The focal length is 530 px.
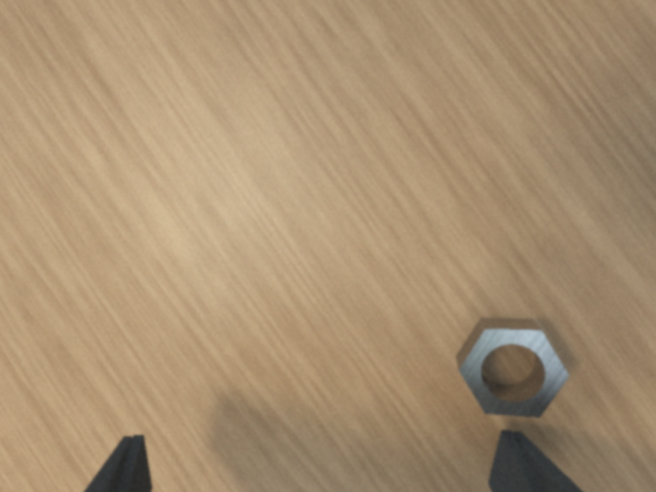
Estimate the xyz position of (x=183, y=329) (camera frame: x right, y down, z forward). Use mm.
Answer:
(-39, 23, 140)

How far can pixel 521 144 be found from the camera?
12.1 cm

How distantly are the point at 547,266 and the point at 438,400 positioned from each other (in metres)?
0.041

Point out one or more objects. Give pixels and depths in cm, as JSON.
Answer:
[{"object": "nut", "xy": [523, 392], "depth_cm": 12.1}]

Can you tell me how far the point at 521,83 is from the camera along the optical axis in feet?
0.392

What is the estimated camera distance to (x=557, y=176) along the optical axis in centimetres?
12.1

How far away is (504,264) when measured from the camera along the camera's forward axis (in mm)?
125

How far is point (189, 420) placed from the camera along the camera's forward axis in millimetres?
143

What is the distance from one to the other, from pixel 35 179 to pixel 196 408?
0.079 metres

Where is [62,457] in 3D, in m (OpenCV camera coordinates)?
(-0.080, 0.064, 0.152)

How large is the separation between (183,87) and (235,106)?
1.5cm

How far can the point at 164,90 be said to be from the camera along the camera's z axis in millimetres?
133

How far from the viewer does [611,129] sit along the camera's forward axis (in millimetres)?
118

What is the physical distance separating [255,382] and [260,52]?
0.277ft

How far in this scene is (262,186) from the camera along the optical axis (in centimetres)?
13.2
